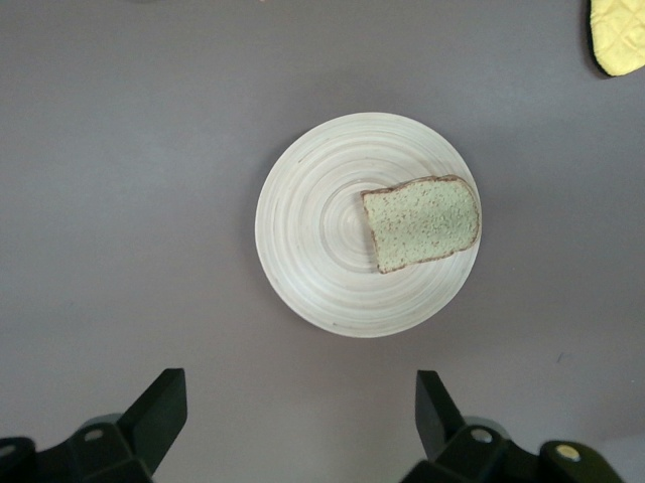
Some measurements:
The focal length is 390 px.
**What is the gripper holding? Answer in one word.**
Nothing

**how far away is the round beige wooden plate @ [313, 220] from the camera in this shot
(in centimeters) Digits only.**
53.6

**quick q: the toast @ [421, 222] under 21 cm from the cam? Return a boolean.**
false

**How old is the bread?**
I can't tell the bread's age from a photo.

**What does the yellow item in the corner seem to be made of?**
It seems to be made of quilted fabric.

